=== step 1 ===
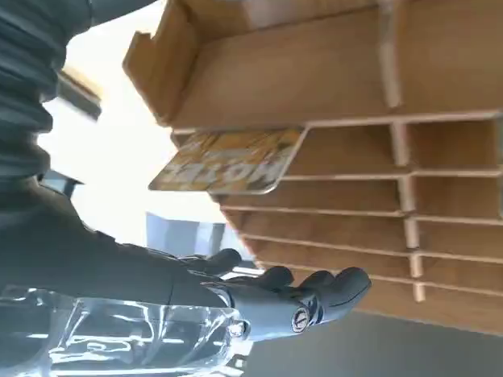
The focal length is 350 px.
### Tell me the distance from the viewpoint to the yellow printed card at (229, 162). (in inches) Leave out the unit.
4.9

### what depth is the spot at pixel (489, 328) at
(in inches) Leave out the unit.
6.5

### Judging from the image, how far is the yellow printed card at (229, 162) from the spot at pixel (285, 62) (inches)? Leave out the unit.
1.9

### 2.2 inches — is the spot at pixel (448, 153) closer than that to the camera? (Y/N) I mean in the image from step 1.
N

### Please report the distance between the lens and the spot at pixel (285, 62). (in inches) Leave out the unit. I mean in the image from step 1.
5.5

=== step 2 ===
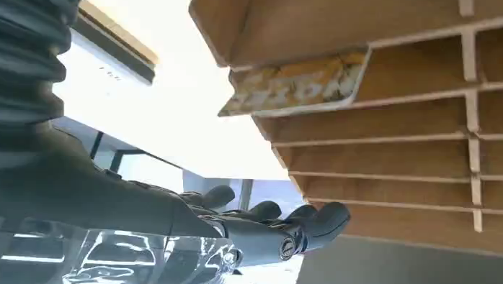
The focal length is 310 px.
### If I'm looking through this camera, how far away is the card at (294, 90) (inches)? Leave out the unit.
4.3

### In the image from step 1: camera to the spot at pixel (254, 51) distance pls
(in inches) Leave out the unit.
6.0

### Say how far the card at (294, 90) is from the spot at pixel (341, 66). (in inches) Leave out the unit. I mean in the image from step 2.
0.8

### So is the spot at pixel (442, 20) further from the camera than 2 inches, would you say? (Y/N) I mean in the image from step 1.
Y

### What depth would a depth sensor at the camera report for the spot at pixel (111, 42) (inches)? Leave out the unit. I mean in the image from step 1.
9.8

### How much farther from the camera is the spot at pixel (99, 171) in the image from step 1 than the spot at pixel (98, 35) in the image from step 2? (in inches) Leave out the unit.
10.8

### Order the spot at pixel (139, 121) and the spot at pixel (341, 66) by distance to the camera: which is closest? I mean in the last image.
spot at pixel (341, 66)

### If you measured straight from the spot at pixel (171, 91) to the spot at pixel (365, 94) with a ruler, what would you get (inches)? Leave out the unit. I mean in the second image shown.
11.2

